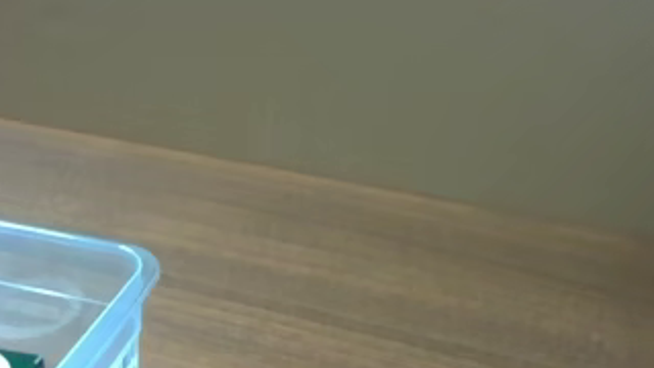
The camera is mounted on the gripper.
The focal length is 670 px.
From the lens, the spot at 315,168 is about 63.9 cm away.
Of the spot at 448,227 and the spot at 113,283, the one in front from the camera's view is the spot at 113,283.
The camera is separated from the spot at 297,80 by 60.8 cm.
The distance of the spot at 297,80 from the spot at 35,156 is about 26.4 cm.
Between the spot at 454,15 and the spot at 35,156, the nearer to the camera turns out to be the spot at 454,15.
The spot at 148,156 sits 66.5 cm from the camera.
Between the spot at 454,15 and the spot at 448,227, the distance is 18.1 cm.
